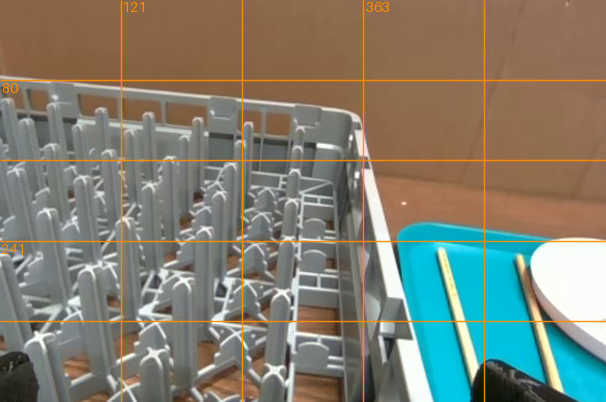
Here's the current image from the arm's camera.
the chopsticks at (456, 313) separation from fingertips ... 31.4 centimetres
